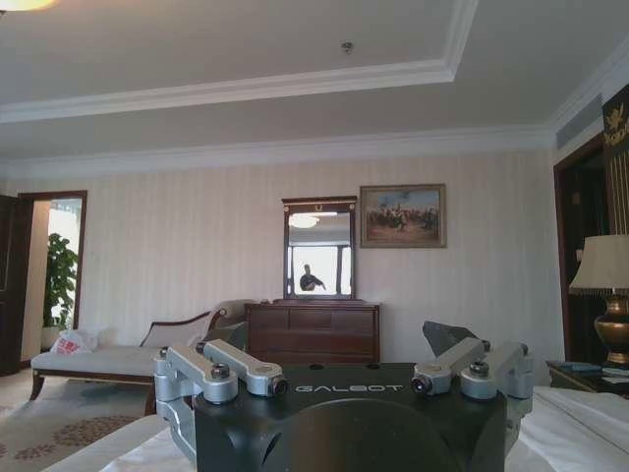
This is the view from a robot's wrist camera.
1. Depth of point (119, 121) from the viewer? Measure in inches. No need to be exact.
The camera is separated from point (119, 121) by 136 inches.
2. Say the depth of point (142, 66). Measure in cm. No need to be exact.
The distance from the camera to point (142, 66) is 280 centimeters.
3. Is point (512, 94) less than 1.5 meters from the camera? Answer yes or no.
no
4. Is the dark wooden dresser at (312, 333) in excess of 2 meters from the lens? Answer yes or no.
yes
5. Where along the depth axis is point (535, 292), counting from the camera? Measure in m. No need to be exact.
Point (535, 292) appears at a camera distance of 3.41 meters.
